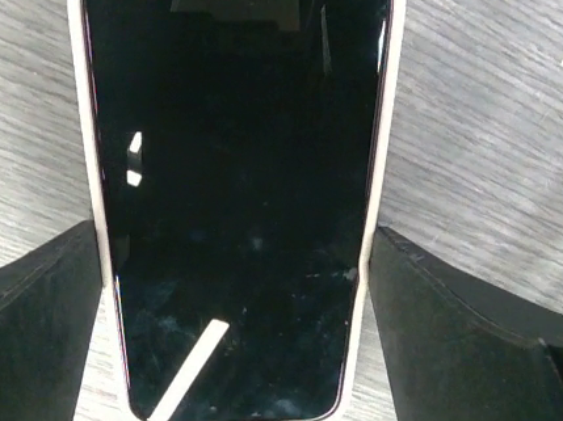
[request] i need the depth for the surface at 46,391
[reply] 103 mm
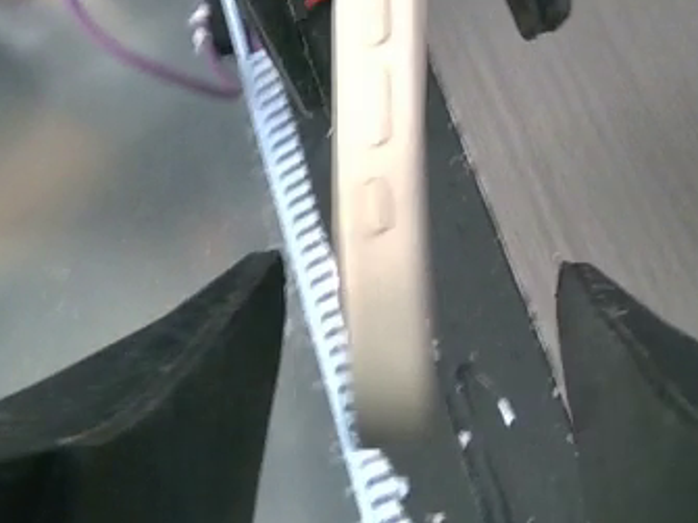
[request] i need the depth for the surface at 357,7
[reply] 114 mm
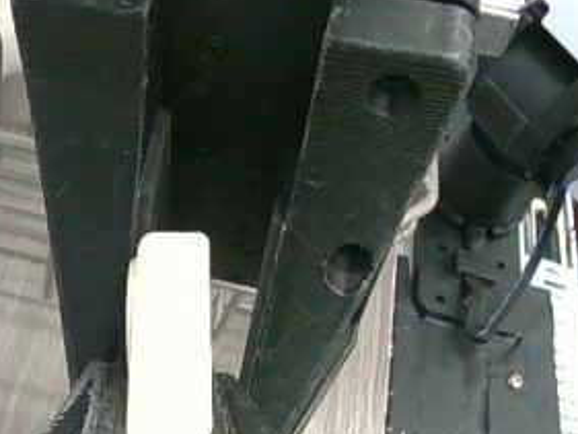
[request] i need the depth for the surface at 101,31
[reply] 123 mm
